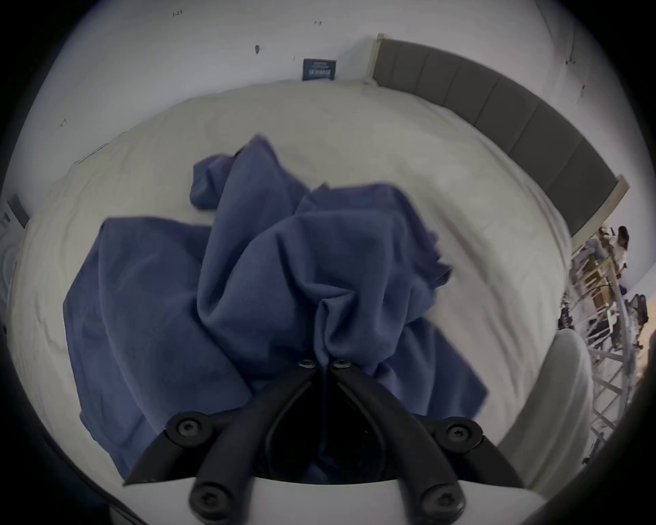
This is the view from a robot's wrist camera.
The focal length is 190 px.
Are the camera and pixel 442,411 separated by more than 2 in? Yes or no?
Yes.
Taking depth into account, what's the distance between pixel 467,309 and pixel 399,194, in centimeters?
12.6 cm.
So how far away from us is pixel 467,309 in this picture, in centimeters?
14.9 cm.
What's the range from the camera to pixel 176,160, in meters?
0.194 m.
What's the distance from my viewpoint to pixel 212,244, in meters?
0.102 m.
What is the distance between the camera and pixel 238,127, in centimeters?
25.2 cm.
